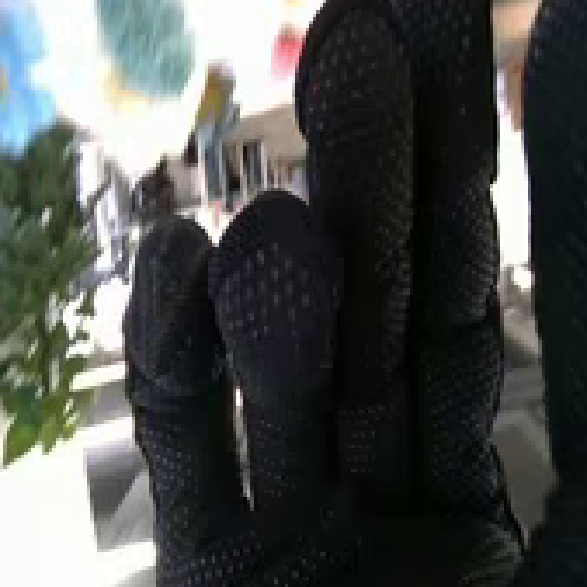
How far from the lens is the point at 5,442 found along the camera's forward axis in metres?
3.091

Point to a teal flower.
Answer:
[144, 15]

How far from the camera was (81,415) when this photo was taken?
3366 millimetres

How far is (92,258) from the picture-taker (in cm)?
329.2

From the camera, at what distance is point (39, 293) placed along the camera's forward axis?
9.878 feet

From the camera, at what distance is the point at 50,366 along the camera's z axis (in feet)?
10.247

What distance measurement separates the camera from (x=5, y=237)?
9.221 feet

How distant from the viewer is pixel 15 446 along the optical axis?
3.092m
